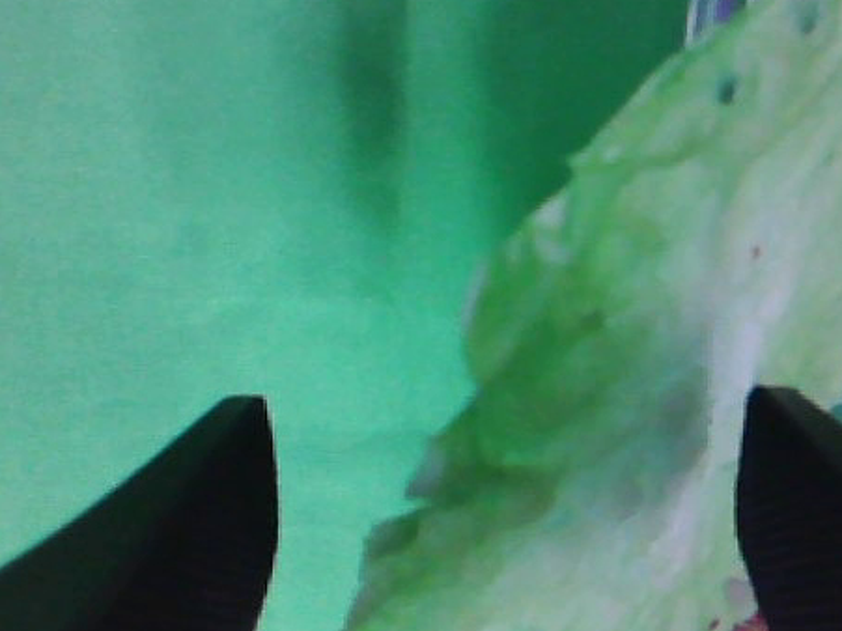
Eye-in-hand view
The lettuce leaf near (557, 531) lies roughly 2 centimetres from the fingertips.
